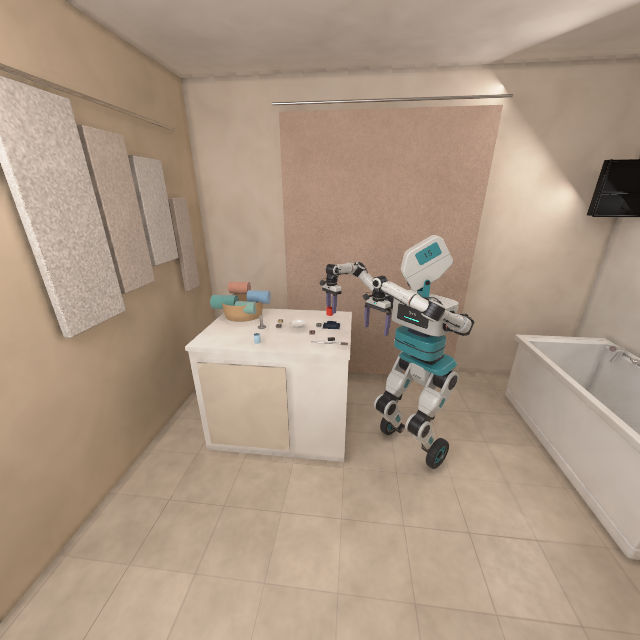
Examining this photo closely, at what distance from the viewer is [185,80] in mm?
2437

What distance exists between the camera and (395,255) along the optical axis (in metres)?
2.564

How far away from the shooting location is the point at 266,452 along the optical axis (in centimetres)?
213.3

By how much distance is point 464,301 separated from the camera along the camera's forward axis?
2.648m

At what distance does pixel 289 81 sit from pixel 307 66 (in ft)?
0.667

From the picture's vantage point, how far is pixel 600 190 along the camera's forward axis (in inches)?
86.33

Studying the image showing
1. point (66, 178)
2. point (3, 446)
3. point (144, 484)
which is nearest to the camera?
point (3, 446)

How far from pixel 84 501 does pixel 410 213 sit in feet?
9.495

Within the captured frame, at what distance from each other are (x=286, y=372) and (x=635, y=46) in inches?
120.67

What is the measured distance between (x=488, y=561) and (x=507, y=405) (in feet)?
4.795

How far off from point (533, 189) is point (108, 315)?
3.234m

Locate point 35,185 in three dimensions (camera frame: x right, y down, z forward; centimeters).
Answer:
(-124.6, -58.9, 131.1)

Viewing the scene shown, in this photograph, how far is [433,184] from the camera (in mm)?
2327

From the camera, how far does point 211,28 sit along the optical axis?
67.56 inches

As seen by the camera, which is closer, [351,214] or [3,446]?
[3,446]

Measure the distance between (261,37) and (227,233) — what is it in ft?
4.853

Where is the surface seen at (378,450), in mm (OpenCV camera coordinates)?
(426, 950, 2179)

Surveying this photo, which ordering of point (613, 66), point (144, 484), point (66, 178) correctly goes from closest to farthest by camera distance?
point (66, 178), point (144, 484), point (613, 66)

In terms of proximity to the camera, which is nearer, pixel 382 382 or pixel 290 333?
pixel 290 333

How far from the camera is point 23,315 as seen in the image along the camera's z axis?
4.395 feet

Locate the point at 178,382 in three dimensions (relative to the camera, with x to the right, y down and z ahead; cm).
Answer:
(-122.0, 53.9, 258.1)

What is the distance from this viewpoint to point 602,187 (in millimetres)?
2181

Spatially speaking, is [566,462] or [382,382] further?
[382,382]
